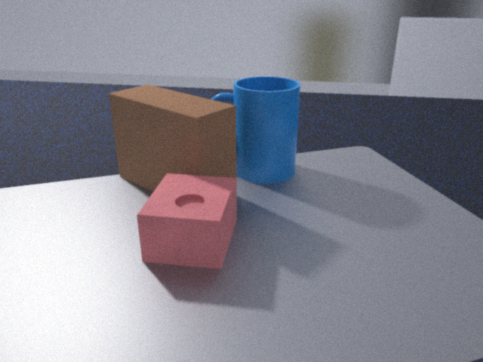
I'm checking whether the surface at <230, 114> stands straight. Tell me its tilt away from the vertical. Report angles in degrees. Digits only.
0

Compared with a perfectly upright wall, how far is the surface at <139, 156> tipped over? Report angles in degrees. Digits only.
0

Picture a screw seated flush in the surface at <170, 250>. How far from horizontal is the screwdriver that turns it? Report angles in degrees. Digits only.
0

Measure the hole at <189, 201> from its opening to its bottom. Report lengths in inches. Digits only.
0.2

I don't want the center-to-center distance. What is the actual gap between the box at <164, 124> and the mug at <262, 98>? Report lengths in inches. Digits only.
1.4

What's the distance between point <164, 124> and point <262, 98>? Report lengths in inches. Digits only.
4.2

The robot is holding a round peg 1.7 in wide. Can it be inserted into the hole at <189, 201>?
No.

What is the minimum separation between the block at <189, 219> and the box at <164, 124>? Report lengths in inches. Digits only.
0.2

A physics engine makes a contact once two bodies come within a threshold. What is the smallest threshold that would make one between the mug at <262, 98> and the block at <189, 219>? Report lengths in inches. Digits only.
3.4

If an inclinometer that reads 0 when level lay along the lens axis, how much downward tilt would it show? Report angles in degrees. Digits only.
26

